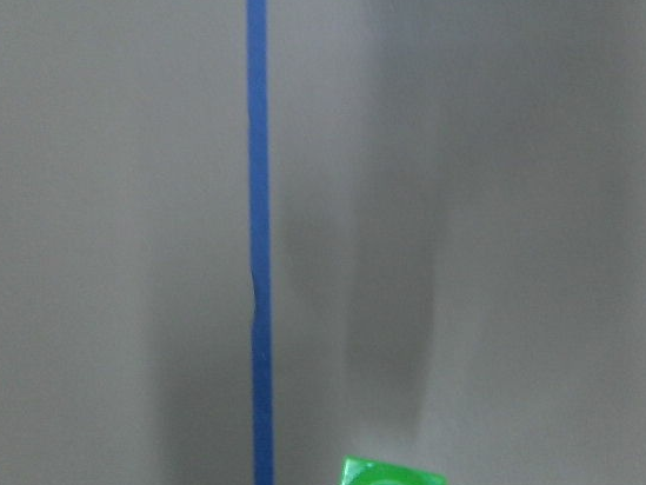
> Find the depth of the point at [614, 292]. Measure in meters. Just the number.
0.247
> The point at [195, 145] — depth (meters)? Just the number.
0.272
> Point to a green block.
[388, 480]
